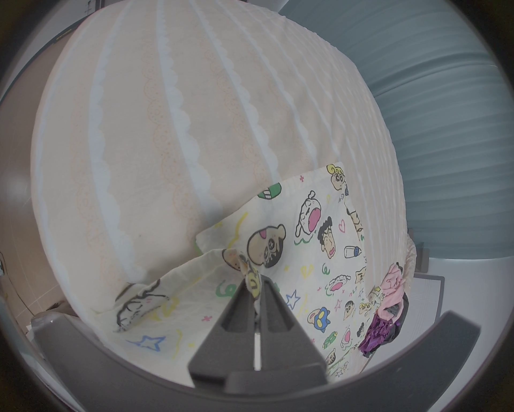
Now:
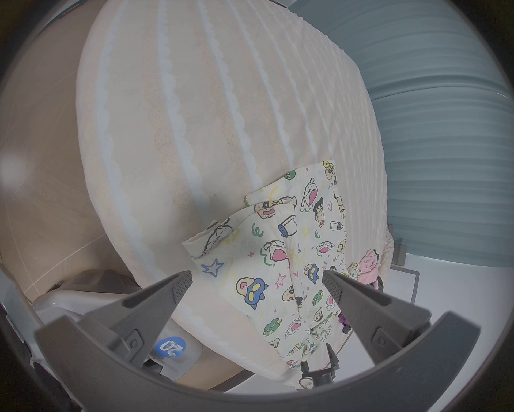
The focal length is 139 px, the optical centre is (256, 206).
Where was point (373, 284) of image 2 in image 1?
[398, 304]
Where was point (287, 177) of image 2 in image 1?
[264, 195]
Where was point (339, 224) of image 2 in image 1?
[356, 248]
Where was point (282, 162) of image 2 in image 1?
[258, 172]
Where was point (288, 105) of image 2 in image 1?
[266, 94]
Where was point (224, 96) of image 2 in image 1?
[162, 93]
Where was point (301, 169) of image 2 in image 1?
[291, 181]
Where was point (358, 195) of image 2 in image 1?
[376, 204]
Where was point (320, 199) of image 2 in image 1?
[328, 219]
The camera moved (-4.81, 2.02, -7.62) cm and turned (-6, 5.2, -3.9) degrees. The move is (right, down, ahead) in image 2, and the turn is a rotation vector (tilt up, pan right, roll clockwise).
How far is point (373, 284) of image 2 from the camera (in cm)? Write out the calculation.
In image 1: (398, 304)
Lens distortion: too large to triangulate
Estimated depth ≈ 50.5 cm
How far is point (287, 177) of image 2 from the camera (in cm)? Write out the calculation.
In image 1: (264, 195)
Lens distortion: small
Corrected for the turn = (264, 195) rotated by (6, -5.2, 3.9) degrees = (253, 180)
Shift in x = 253 - 287 = -34 px
Pixels from centre = 253 - 256 = -3 px
Depth = (focal length * move right - pixels from centre * move ahead) / shift = (139 * (-4.81) - (-3) * (-7.62)) / (-34) = (-668.59 - 22.86) / (-34) = -691.45 / (-34) = 20.3 cm
